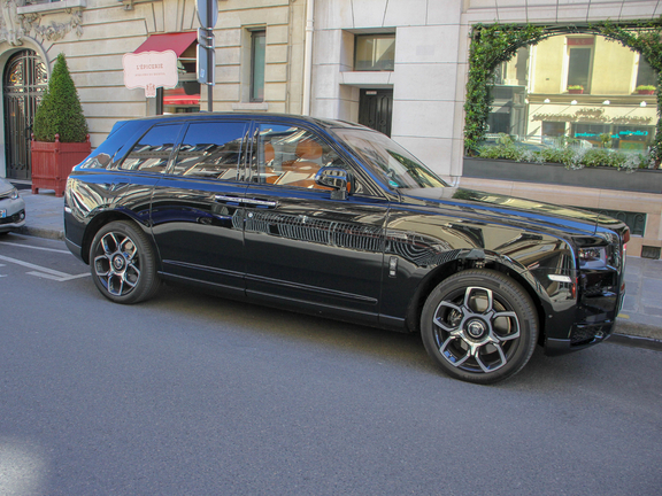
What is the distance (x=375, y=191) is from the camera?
4339 millimetres

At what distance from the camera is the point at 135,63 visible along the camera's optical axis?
1057 cm

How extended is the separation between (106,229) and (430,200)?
3.14 metres

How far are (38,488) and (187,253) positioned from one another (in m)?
2.64

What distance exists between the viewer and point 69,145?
1361cm

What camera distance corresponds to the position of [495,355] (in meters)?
4.07

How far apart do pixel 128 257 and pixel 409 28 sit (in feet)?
24.6

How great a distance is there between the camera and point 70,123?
1381cm

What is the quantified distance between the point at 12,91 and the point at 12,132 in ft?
4.13

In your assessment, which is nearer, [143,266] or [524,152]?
[143,266]

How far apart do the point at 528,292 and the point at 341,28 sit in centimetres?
884

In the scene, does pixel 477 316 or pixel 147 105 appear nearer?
pixel 477 316

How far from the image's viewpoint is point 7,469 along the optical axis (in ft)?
9.17

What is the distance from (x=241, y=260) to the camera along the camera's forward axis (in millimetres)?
4779

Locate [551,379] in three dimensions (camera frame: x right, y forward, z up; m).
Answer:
(1.59, 4.22, -0.95)

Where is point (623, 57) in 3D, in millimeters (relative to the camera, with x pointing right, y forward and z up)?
(4667, 9304, 3035)

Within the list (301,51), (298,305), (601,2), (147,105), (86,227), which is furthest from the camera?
(147,105)

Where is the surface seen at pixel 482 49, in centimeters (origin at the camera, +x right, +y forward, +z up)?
(259, 996, 339)

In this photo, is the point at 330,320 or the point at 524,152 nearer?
the point at 330,320

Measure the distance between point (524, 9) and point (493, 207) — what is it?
22.8ft

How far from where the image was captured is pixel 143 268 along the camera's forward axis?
5.36 metres

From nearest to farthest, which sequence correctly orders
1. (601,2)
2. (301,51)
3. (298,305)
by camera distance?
(298,305) → (601,2) → (301,51)

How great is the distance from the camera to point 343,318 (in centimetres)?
452
